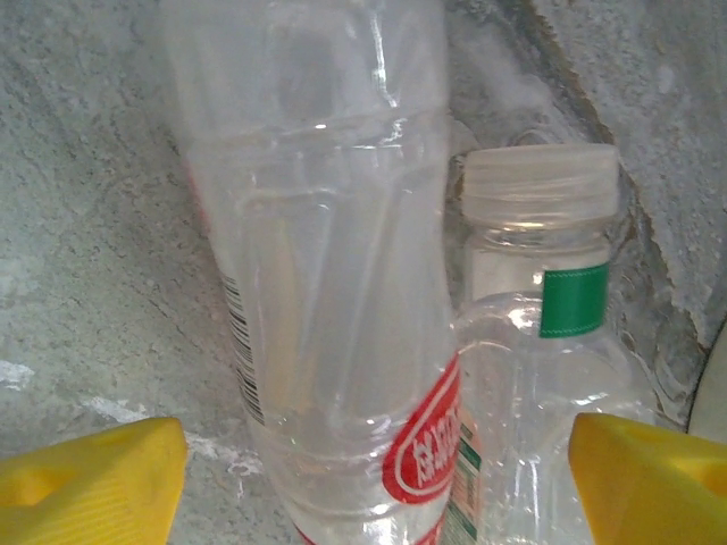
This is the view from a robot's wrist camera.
Is the axis the gripper points along more than 3cm away from the red label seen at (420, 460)? (Y/N)
Answer:
N
From the camera's viewpoint, is the gripper to the left of the bottle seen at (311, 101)? (Y/N)
Answer:
N
If someone slid the red label over to the bottle, would it travel up or down in the frame?
Answer:
up
